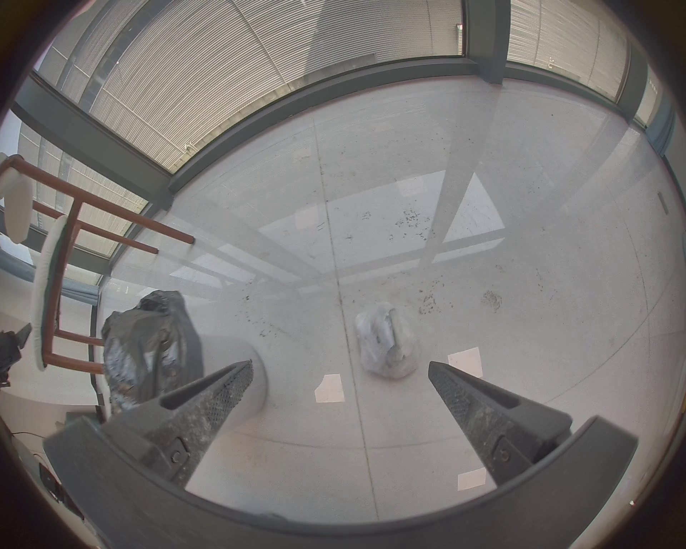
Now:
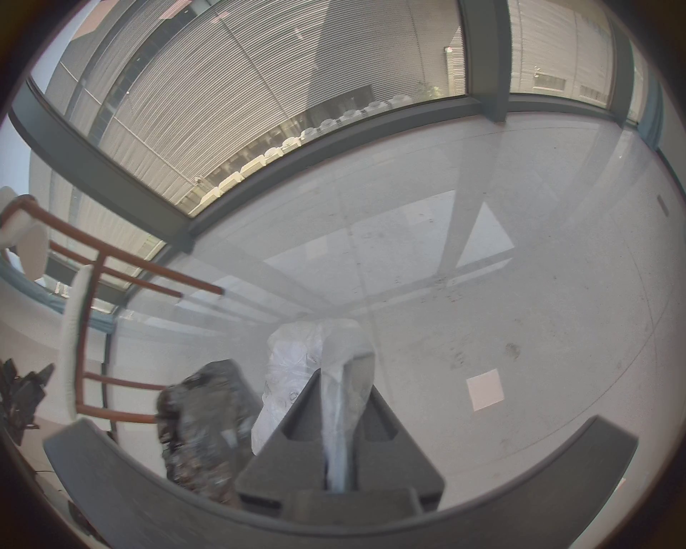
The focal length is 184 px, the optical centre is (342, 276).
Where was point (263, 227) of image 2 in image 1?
[239, 175]
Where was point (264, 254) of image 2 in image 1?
[236, 201]
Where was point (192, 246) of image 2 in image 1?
[171, 203]
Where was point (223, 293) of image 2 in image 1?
[195, 243]
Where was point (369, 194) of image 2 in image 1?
[348, 138]
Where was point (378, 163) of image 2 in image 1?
[361, 111]
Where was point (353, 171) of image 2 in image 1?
[335, 118]
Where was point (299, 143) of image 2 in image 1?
[283, 93]
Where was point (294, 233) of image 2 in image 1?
[268, 178]
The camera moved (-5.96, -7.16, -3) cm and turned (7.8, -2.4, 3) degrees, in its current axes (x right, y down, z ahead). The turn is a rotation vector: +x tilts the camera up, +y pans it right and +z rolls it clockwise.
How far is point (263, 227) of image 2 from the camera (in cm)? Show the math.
In image 1: (239, 175)
Lens distortion: too large to triangulate
Depth by eye ≈ 60.0 cm
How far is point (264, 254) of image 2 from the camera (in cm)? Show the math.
In image 1: (236, 201)
Lens distortion: too large to triangulate
Depth by eye ≈ 55.1 cm
